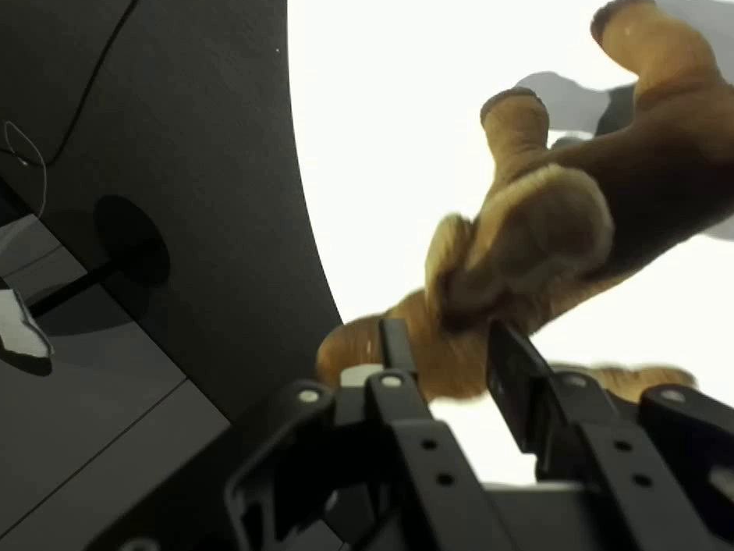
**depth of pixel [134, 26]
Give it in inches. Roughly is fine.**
Approx. 60in.

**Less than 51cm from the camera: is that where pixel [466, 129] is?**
Yep.

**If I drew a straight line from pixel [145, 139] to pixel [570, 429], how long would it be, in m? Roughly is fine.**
Approx. 1.83m.

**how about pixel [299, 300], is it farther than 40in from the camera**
Yep.

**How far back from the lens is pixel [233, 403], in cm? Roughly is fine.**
Approx. 230cm.

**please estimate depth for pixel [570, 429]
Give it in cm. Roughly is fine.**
Approx. 11cm.

